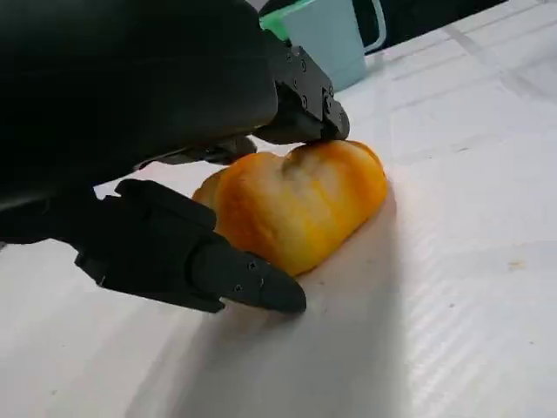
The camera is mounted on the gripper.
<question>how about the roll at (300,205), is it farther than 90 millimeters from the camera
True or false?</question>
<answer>True</answer>
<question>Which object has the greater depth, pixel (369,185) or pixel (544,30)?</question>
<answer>Pixel (544,30)</answer>
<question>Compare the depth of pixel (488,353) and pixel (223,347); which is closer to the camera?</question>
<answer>Pixel (488,353)</answer>
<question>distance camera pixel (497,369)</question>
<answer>88 millimeters</answer>
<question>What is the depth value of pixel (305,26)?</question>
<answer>353 millimeters</answer>
